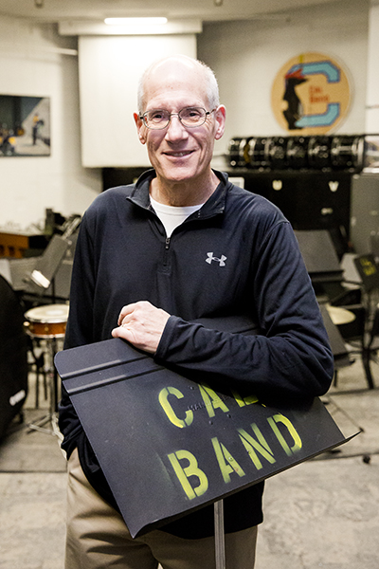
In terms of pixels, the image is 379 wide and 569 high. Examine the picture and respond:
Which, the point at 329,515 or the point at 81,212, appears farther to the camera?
the point at 81,212

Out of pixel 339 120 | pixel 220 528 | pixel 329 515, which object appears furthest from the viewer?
pixel 339 120

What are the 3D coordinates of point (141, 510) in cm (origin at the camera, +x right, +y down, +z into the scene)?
(-8, 40, 103)

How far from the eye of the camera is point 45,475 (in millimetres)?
3715

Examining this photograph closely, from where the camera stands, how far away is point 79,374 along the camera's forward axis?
1.15 m

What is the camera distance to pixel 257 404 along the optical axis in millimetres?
1243

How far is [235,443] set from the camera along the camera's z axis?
1.17 meters

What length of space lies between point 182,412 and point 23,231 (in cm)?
737

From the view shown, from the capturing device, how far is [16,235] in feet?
26.1

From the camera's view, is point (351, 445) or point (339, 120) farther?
point (339, 120)

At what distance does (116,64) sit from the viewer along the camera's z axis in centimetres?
890

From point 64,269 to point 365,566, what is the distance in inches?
127

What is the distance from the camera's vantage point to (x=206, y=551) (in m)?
1.38

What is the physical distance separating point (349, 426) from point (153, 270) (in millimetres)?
3167

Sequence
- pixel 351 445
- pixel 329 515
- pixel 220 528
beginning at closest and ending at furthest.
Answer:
pixel 220 528
pixel 329 515
pixel 351 445

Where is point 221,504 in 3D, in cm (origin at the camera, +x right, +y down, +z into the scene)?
(7, 45, 121)

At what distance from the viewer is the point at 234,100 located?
9.35 m

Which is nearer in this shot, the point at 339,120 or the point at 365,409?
the point at 365,409

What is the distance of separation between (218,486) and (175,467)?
0.09 meters

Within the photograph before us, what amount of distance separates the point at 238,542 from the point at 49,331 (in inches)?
108

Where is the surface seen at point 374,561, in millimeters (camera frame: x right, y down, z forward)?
(901, 1348, 2855)

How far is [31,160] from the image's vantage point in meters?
9.00

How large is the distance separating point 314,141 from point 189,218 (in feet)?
20.8
